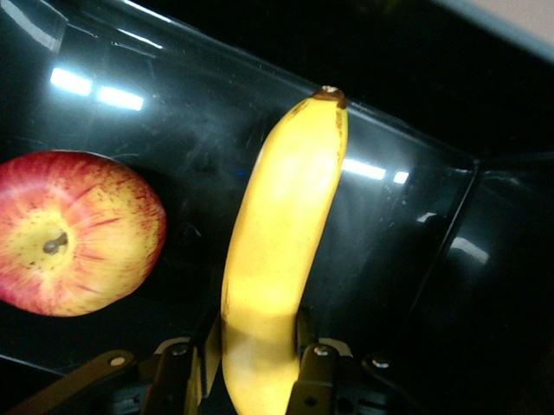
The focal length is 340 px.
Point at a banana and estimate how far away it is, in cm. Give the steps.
Pixel: (277, 258)
Opposite edges: (230, 240), (314, 257)
Span in pixels = sqrt((314 - 230)**2 + (257 - 240)**2) = 86 px
Actual span ~ 3.5 cm
Distance = focal length * actual span / span in pixels = 340 * 3.5 / 86 = 13.8 cm
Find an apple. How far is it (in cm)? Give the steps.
Pixel: (74, 233)
Opposite edges: (83, 153), (83, 314)
Span in pixels = 314 - 153 = 161 px
Actual span ~ 6.5 cm
Distance = focal length * actual span / span in pixels = 340 * 6.5 / 161 = 13.7 cm
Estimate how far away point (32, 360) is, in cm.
20.0
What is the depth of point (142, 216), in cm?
14.0
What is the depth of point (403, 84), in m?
0.153
